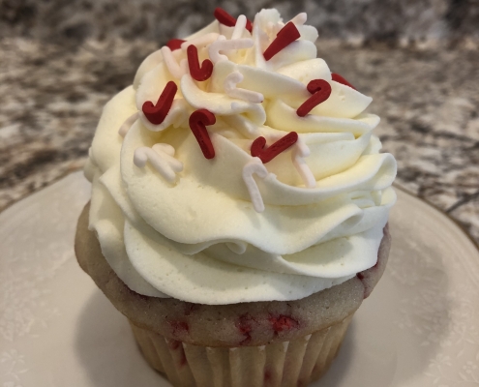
the white frosting swirl distance from lens:
15.4 centimetres
camera depth of the spot at (235, 53):
16.8 centimetres
the white sprinkle at pixel (253, 184) camera depth:
14.8 centimetres
the spot at (259, 240) distance from lens:
14.7 centimetres
measured depth of the spot at (234, 185):
15.3 centimetres
the spot at (255, 251) depth (from camera):
15.0 centimetres
